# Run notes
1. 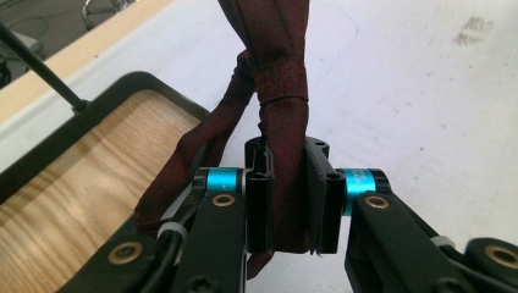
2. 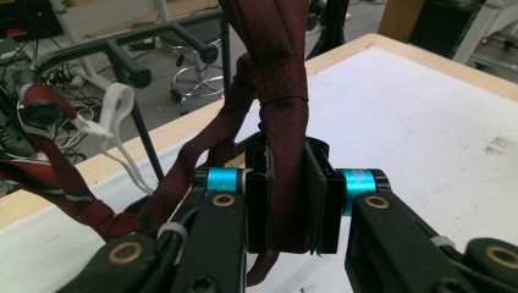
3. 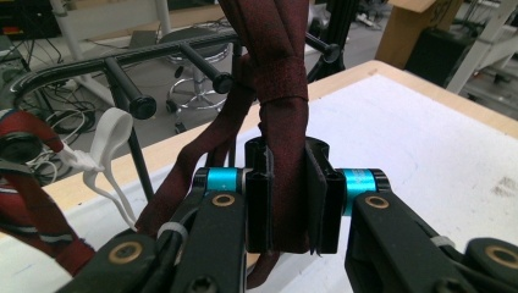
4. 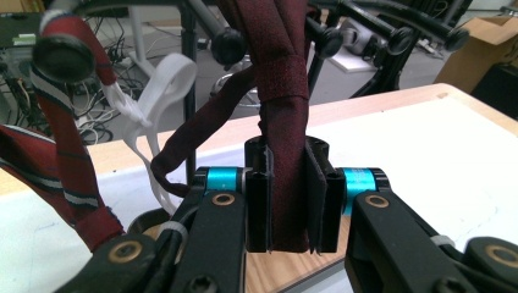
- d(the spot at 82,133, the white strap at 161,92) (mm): 1284
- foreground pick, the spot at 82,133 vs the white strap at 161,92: white strap at 161,92
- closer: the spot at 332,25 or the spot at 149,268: spot at 149,268
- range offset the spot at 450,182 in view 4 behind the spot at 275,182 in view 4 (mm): 241
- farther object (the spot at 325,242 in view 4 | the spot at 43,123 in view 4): spot at 43,123 in view 4
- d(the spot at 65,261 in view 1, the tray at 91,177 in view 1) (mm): 58
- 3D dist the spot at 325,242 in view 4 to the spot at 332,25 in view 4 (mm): 131
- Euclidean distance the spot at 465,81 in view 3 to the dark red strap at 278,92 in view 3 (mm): 2135
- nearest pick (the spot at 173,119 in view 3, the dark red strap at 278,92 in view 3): dark red strap at 278,92 in view 3
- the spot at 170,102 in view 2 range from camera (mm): 1494
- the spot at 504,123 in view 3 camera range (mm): 494
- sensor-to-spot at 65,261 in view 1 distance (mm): 170
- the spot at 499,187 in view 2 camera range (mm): 321
